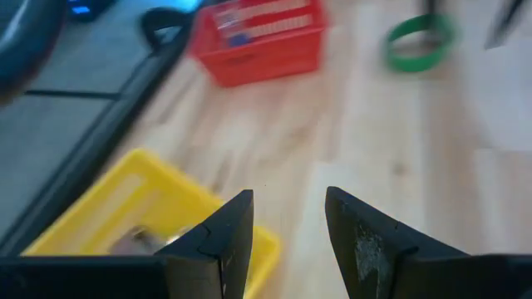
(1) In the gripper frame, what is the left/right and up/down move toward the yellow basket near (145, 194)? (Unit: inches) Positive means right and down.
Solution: (-4.7, 2.4)
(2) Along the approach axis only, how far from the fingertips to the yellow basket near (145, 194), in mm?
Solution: 114
